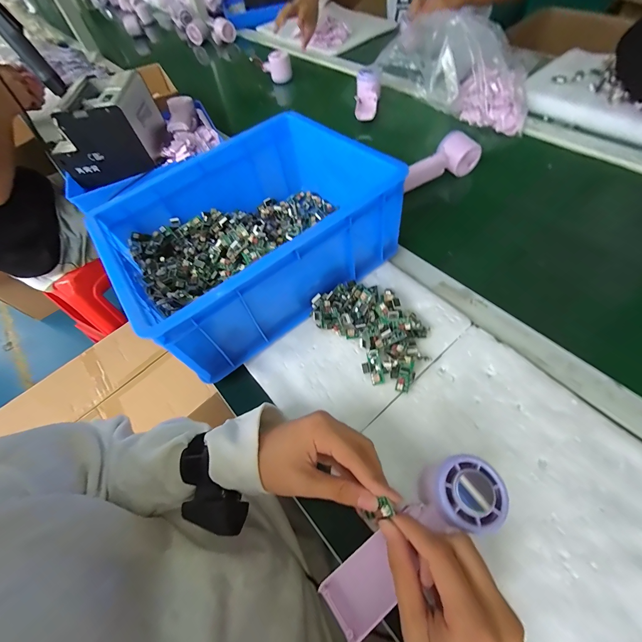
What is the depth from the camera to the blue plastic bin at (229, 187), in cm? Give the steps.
Opposite edges: (114, 290), (407, 168)
Real span across the view ~ 43.9 cm
Apparent span = sqrt((407 - 114)**2 + (290 - 168)**2) = 317 px
Focal length ~ 300 px
Distance = focal length * real span / apparent span = 300 * 43.9 / 317 = 41.5 cm
